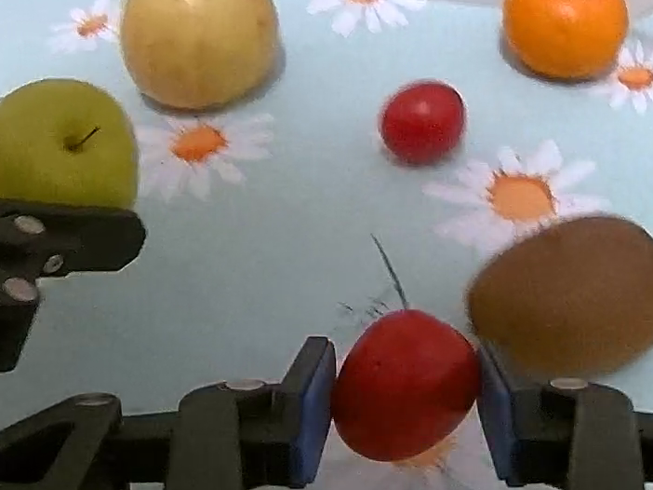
If you stood in front of the camera, facing it, which way, right or left, would you turn your head to look straight at the orange @ 564,13?
left
If a tool sweeps the orange @ 564,13 rightward in the camera image, does the orange @ 564,13 get closer to the small red fruit @ 408,383?
no
If a gripper is opened to exactly fit the small red fruit @ 408,383 and then used on the orange @ 564,13, would the opening be too wide or too narrow?
too narrow
Cropping in from just one edge, from which edge, top or bottom, would the orange @ 564,13 survive longer than the small red fruit @ 408,383?
bottom
Which would hide a smaller part of the camera image when carried close to the lens, the orange @ 564,13 or the small red fruit @ 408,383?
the small red fruit
